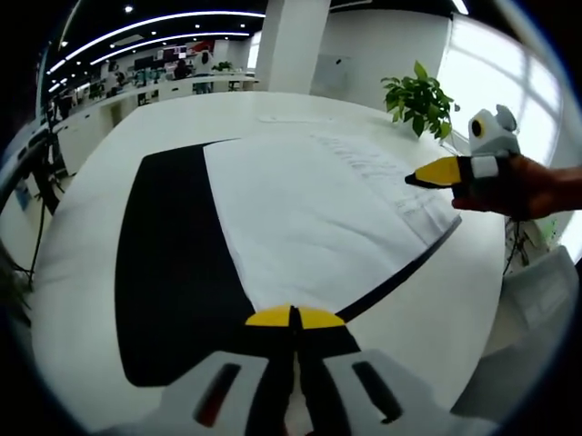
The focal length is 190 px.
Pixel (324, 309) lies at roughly 4.9 inches from the camera.
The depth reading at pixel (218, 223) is 6.7 inches.
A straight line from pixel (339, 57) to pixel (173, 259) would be 144.2 inches long.
